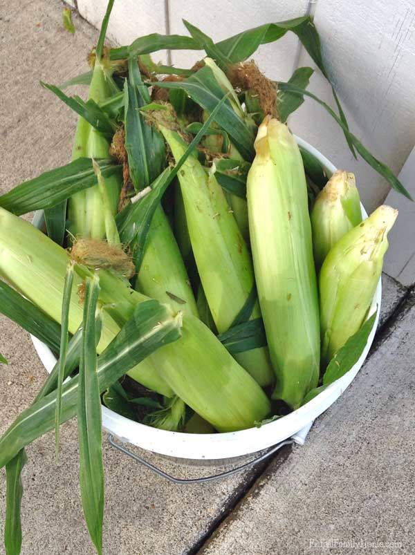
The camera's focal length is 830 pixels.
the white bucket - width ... 0.25 m
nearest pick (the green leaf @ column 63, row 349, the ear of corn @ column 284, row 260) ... the green leaf
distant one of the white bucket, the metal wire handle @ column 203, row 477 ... the metal wire handle
